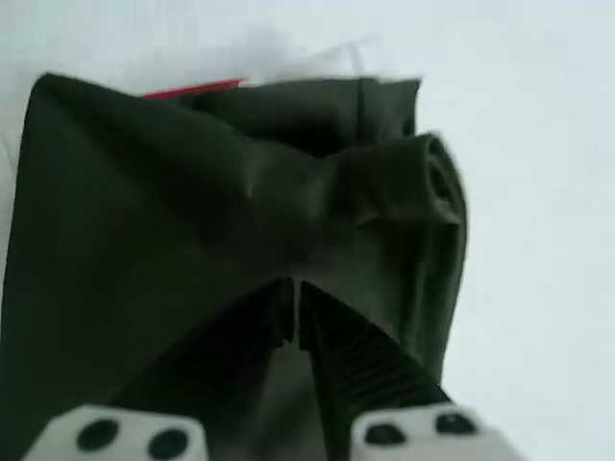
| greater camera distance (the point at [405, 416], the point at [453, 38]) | the point at [453, 38] |
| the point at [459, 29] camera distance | 27.1 cm |
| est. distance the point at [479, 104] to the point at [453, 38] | 4.4 cm |
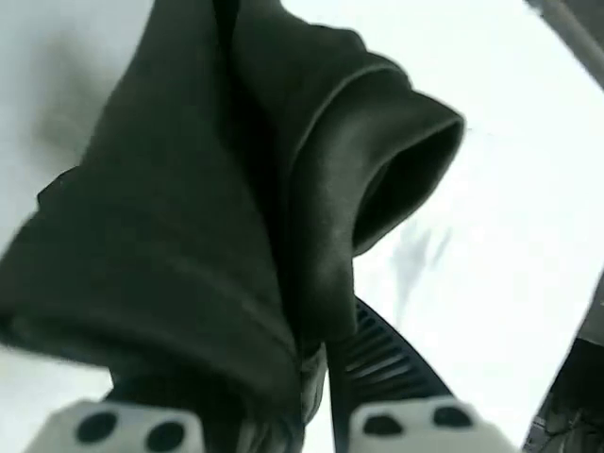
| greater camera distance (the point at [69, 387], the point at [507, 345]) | the point at [507, 345] |
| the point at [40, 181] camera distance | 24.4 cm |
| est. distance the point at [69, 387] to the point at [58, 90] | 17.6 cm |
